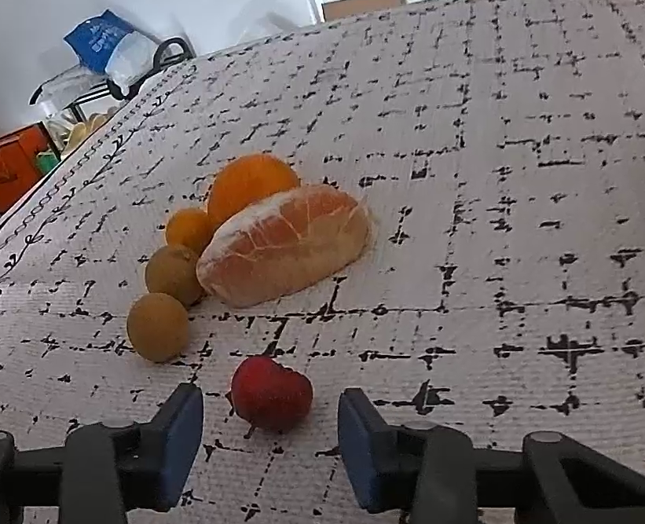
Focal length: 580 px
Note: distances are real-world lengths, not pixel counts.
### Based on this photo, what's the distance between the spot at [521, 393] and the spot at [236, 83]? Roughly is fine. Reply in plain English.
I get 37 cm.

### Based on this photo, what's the distance between the spot at [551, 363] and the spot at [584, 467]? Roughly is fine. Reply in plain English.
I get 9 cm.

### Based on this photo, what's the distance between the spot at [12, 77] and the spot at [243, 22]? Roughly is fine. Reply in plain English.
I get 108 cm.

### In this image, which is closer: the spot at [521, 393] or the spot at [236, 83]? Reply in plain English.
The spot at [521, 393], by the look of it.

### Depth comparison between the spot at [584, 467] and the spot at [551, 363]: which is farther? Reply in plain English.
The spot at [551, 363] is farther.

### i need the depth for the spot at [127, 147]
Roughly is fine. Reply in plain English.
I'd say 43 cm.

